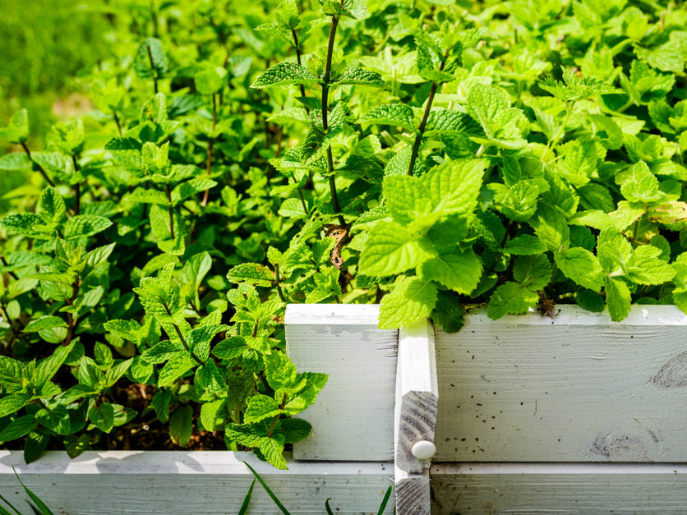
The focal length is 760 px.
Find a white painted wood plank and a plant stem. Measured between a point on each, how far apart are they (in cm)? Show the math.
White painted wood plank: pixel (349, 379), depth ~ 67.3 cm
Plant stem: pixel (325, 112), depth ~ 65.0 cm
Offset in the image plane ~ 23.3 cm
Depth offset = 67.3 - 65.0 = 2.3 cm
Straight-line distance = sqrt(offset in the image plane**2 + depth offset**2) = sqrt(23.3**2 + 2.3**2) = 23.4 cm
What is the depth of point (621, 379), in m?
0.676
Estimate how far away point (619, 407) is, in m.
0.691
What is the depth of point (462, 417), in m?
0.692
